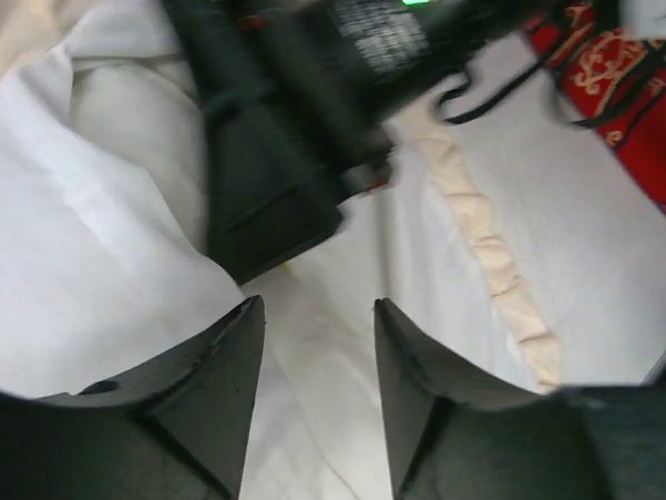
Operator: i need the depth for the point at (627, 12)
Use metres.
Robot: 0.123 m
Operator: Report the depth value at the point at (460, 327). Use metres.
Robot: 0.350 m
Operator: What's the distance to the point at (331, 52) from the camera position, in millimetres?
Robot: 159 mm
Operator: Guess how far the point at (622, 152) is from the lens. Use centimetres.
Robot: 40.0 cm
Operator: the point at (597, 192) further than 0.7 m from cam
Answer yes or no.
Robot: no
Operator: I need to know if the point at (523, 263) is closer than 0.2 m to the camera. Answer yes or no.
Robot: no
